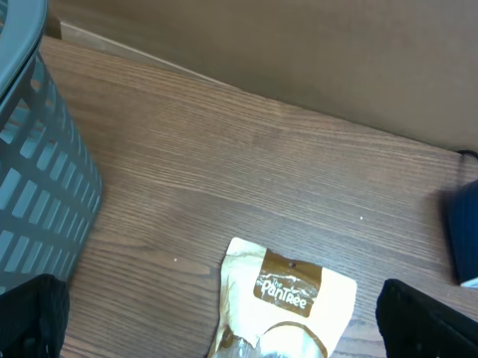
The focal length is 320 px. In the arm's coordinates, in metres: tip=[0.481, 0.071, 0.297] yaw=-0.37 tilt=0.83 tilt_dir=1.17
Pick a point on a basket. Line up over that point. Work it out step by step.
Basket: pixel (0, 178)
Going straight down, the gripper lands at: (209, 304)
Offset right in the picture ~ -0.124 m
Offset up in the picture ~ 0.066 m
Picture right, in the arm's axes = (cos(yaw), sin(yaw)) = (cos(-0.37), sin(-0.37)) = (0.932, -0.362)
Picture up, in the arm's axes = (-sin(yaw), cos(yaw)) = (0.362, 0.932)
Move = offset right * picture right + offset up * picture up = -0.124 * (0.932, -0.362) + 0.066 * (0.362, 0.932) = (-0.092, 0.106) m
New position = tip + move = (0.481, 0.071) + (-0.092, 0.106) = (0.389, 0.177) m
Distance to move = sqrt((-0.092)**2 + 0.106**2) = 0.140 m
Lined up before the move (within 0.02 m)? 0.140 >= 0.02, so no
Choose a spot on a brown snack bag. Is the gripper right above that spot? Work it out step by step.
Brown snack bag: pixel (288, 298)
Going straight down, the gripper lands at: (209, 304)
Offset right in the picture ~ 0.087 m
Offset up in the picture ~ 0.007 m
Picture right, in the arm's axes = (cos(yaw), sin(yaw)) = (cos(-0.37), sin(-0.37)) = (0.932, -0.362)
Picture up, in the arm's axes = (-sin(yaw), cos(yaw)) = (0.362, 0.932)
Move = offset right * picture right + offset up * picture up = 0.087 * (0.932, -0.362) + 0.007 * (0.362, 0.932) = (0.084, -0.025) m
New position = tip + move = (0.481, 0.071) + (0.084, -0.025) = (0.565, 0.046) m
Distance to move = sqrt(0.084**2 + (-0.025)**2) = 0.088 m
Lined up (within 0.02 m)? 0.088 >= 0.02, so no
